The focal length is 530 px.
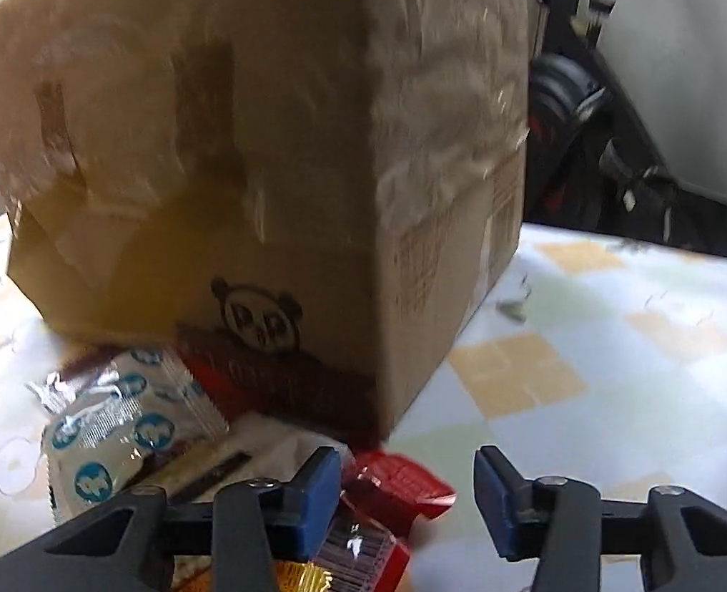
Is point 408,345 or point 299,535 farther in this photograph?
point 408,345

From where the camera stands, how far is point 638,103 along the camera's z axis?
113.6cm

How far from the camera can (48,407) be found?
244 millimetres

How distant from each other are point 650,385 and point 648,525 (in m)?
0.171

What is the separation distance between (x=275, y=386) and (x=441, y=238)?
0.092m

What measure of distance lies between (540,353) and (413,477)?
111 millimetres

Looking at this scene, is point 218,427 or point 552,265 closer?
point 218,427

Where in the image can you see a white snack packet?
[122, 433]

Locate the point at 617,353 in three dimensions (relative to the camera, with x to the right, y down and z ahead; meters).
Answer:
(0.129, 0.028, 0.249)

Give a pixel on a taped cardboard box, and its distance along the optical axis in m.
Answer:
[265, 139], 0.164 m

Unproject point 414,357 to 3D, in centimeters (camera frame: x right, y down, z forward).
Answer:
(2.0, 2.5, 21.5)

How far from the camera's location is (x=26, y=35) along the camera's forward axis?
0.651 ft

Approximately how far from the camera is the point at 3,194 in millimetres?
285

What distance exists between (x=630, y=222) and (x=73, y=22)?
765 mm

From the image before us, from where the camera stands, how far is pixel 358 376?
196 millimetres

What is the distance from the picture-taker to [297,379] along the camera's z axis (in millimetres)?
212

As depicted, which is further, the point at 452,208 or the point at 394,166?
the point at 452,208

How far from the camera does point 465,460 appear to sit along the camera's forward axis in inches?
7.81

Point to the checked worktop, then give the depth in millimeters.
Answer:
(658, 369), 234 millimeters

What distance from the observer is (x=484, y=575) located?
15.1 centimetres
